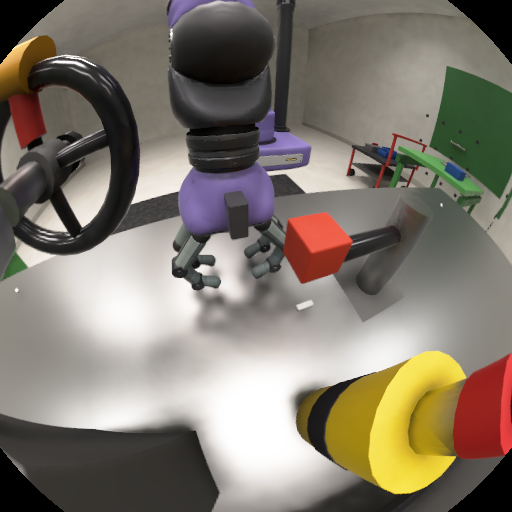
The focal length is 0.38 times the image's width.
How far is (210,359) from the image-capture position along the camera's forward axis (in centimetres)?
18.3

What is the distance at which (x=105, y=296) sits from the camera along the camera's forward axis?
0.226 metres

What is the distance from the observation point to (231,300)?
9.20 inches

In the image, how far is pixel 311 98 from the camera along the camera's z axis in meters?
4.586

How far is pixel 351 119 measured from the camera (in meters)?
3.589

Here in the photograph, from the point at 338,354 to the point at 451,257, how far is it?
39.2 centimetres

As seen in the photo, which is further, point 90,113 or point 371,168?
point 90,113

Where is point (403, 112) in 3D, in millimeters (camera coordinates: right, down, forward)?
(2878, -2800, 2206)

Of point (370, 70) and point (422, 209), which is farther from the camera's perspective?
point (370, 70)

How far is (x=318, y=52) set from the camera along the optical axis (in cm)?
319.7

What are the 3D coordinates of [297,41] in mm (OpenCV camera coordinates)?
(1300, -6721, 3193)

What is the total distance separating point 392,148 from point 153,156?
4205 millimetres

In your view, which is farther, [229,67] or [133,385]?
[133,385]

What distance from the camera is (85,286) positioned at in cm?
23.5

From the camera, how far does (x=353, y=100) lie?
3.217 m

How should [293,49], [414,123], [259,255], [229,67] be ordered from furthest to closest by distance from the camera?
1. [293,49]
2. [414,123]
3. [259,255]
4. [229,67]

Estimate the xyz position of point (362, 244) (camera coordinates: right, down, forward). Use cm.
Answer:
(9.1, -1.0, 14.7)

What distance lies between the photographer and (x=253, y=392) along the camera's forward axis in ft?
0.526

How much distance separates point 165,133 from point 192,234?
6.341 m

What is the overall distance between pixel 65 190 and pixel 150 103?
3.321 meters

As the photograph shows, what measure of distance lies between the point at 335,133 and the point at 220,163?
5.873m

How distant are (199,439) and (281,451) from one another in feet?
0.264

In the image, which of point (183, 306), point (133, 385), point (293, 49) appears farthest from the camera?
point (293, 49)
